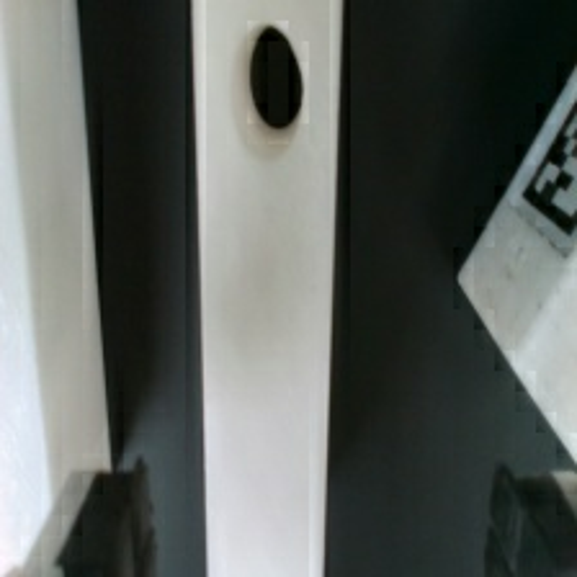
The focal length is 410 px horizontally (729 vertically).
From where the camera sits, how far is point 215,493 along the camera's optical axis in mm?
103

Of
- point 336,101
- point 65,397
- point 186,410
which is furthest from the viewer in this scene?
point 186,410

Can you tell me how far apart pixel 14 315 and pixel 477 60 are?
0.123 meters

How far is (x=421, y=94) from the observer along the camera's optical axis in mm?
113

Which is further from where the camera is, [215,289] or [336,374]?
[336,374]

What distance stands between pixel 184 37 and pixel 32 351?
0.060m

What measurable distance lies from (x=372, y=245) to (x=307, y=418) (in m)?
0.038

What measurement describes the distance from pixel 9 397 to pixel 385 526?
0.366ft

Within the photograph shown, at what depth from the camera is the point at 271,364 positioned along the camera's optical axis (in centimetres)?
9.6

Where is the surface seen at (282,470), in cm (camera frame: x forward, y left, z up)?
(10.2, 0.3, -2.6)

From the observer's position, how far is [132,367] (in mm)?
131

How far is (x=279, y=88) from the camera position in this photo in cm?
11.3

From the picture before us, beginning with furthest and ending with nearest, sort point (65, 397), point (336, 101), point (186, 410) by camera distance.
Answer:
point (186, 410), point (65, 397), point (336, 101)

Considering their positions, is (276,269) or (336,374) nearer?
(276,269)

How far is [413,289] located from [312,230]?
4.6cm

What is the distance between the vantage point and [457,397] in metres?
0.128

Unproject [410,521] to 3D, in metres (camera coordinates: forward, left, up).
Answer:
(0.136, -0.039, -0.045)

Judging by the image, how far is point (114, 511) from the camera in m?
0.072

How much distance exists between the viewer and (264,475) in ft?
0.334

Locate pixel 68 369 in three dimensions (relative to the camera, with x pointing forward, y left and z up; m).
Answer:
(0.114, 0.062, -0.013)

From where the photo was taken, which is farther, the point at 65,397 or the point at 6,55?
the point at 65,397

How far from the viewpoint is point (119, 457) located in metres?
0.137
